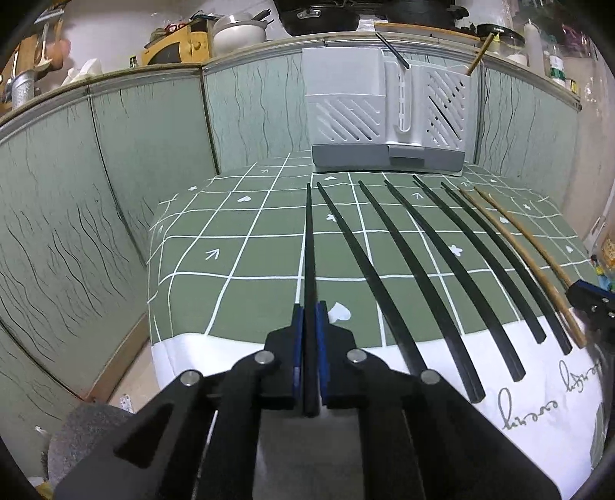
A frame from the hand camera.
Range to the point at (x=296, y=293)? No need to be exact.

14cm.

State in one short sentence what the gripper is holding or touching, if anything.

A thin black stick is between the gripper's fingers.

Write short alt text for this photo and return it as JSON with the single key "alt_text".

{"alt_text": "Wide-angle view of black and wooden sticks lined up on a green gridded surface in front of a white rack, with black gripper fingers in the foreground."}

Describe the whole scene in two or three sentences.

A row of thin sticks, most of them black and a couple of them wooden, is laid out on a green and white surface marked with white grid lines and some handwriting. A white rack with slotted, grooved sides stands behind them, with a few more sticks poking out of it. Pale green panels curve around the back, with pots, pans and other kitchen items on a ledge above.

